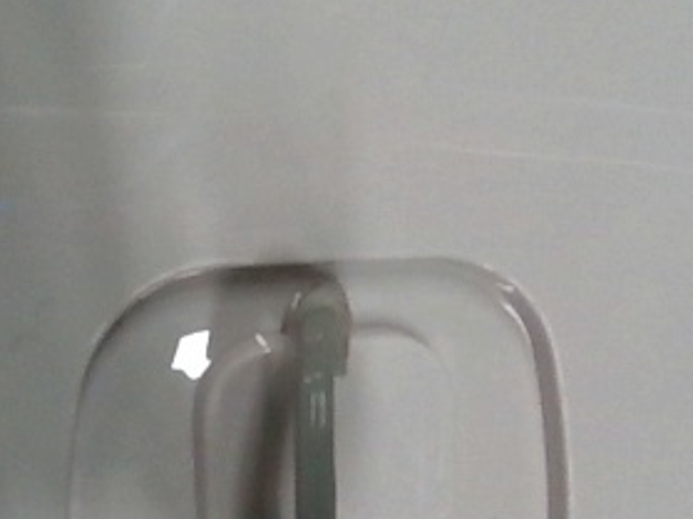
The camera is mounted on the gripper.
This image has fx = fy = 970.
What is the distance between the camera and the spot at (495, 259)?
About 7.6 inches.
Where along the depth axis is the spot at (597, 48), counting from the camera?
About 7.7 inches.
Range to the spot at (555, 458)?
About 7.8 inches.
